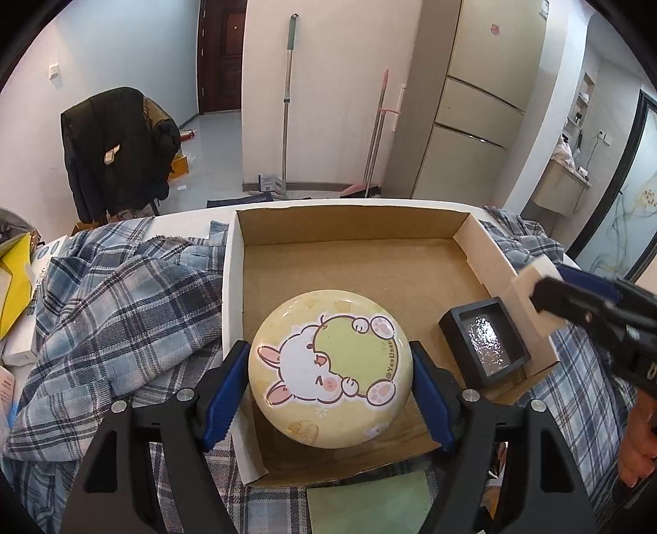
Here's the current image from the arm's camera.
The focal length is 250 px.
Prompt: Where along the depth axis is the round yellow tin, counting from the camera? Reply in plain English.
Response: I'd estimate 92 millimetres.

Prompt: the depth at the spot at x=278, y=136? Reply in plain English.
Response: Maybe 1317 millimetres.

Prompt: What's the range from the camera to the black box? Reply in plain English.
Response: 175 millimetres from the camera.

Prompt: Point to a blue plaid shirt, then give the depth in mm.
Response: x=115, y=311, 136 millimetres

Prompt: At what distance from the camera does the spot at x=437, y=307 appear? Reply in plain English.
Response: Somewhere near 202 millimetres.

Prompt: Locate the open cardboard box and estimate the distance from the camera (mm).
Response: x=352, y=229, 224 millimetres

